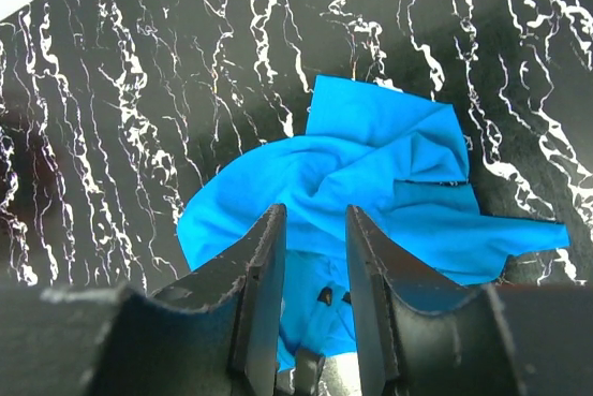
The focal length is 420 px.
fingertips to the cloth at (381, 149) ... 11 in
